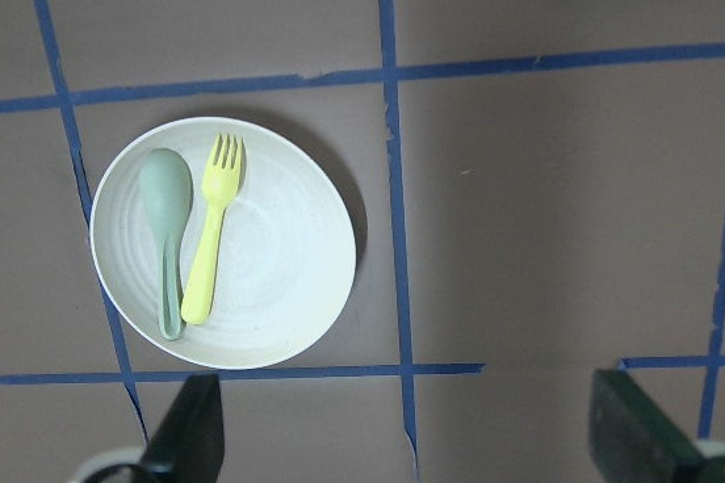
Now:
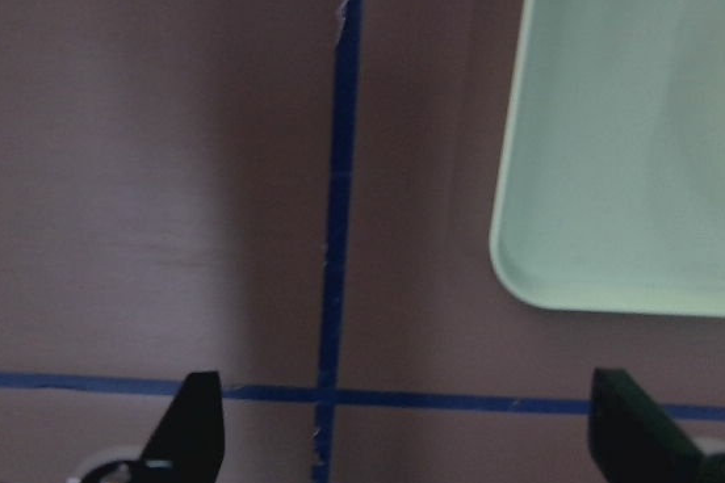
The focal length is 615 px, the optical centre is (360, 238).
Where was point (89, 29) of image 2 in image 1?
out of view
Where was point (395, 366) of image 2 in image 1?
[438, 40]
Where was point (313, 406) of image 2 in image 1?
[381, 84]
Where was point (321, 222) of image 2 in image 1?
out of view
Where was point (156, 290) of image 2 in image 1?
out of view
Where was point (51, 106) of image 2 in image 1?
out of view
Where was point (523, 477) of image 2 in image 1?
[557, 134]
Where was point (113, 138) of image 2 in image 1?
out of view
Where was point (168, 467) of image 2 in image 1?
on the gripper
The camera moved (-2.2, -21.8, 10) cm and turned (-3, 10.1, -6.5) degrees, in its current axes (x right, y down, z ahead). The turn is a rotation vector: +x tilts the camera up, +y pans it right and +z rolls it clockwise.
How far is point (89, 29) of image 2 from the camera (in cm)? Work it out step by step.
Same point in image 1: out of view, so can't triangulate
Depth by eye ~ 24.3 cm
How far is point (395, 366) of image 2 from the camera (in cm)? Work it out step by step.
Same point in image 1: (438, 40)
Lens distortion: small
Corrected for the turn = (438, 40) rotated by (3, -10.1, 6.5) degrees = (354, 10)
Parallax in y = 10 - 366 = -356 px
Pixels from centre = 10 - 238 = -228 px
Depth = (focal length * move down - pixels from centre * move ahead) / parallax = (615 * (-21.8) - (-228) * 10) / (-356) = (-13407 - (-2280)) / (-356) = -11127 / (-356) = 31.3 cm
